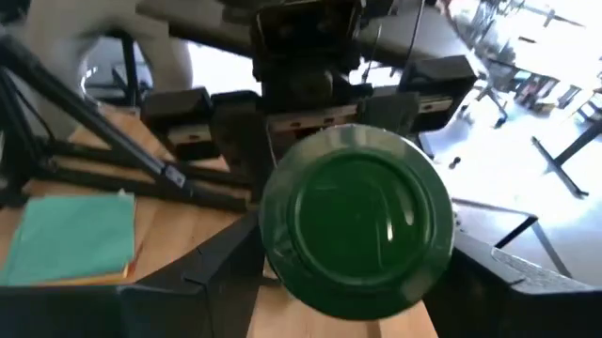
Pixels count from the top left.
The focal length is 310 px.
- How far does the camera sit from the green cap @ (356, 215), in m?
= 0.068
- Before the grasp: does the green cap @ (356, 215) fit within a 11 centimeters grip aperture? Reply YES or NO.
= YES
